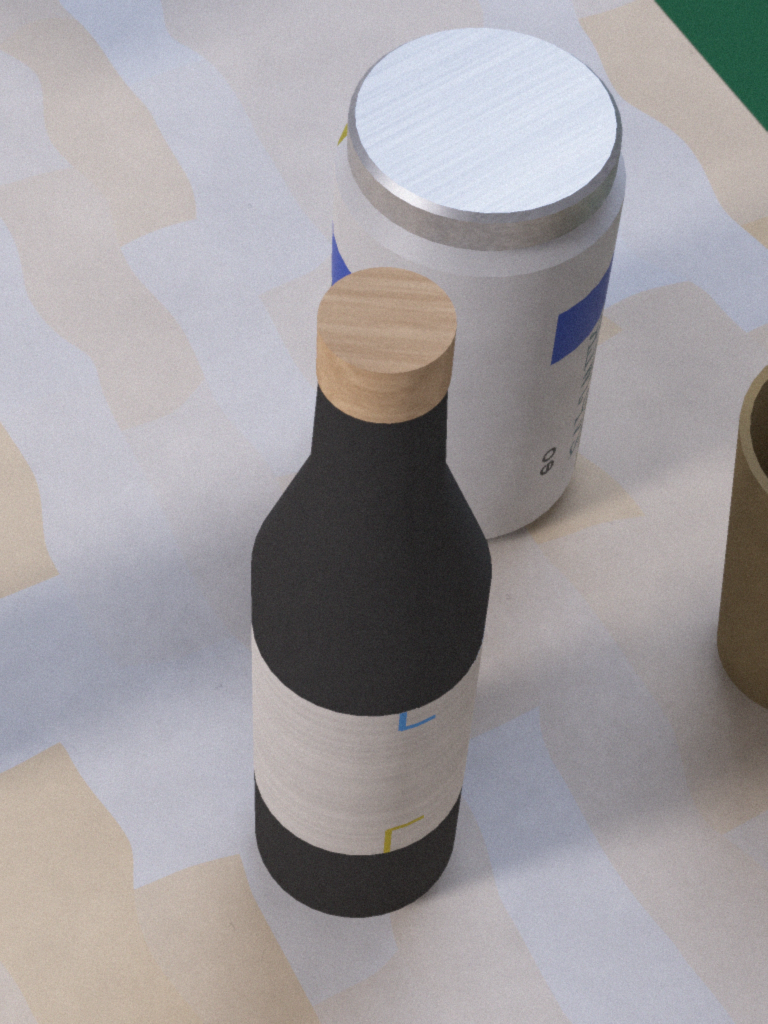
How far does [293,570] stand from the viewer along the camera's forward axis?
525 mm

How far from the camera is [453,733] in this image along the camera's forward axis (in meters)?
0.578

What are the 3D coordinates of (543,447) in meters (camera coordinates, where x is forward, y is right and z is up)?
(0.688, 0.050, 0.020)

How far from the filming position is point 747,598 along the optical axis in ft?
2.136

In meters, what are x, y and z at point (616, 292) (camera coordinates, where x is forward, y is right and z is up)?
(0.789, 0.083, 0.078)

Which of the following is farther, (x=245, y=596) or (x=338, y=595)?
(x=245, y=596)

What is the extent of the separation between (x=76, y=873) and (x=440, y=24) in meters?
0.387

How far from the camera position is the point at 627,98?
84.7 cm

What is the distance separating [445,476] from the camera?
1.691ft

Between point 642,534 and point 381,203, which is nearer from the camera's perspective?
point 381,203

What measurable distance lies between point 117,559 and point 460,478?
4.55 inches

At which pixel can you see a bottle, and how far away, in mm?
(368, 614), 522 mm

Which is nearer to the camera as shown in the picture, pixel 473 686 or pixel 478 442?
pixel 473 686

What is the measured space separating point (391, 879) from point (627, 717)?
103 mm

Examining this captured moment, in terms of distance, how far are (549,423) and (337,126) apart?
20.5cm

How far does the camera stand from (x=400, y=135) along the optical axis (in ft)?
2.015

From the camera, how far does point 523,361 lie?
645 mm

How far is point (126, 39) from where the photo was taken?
0.855 meters
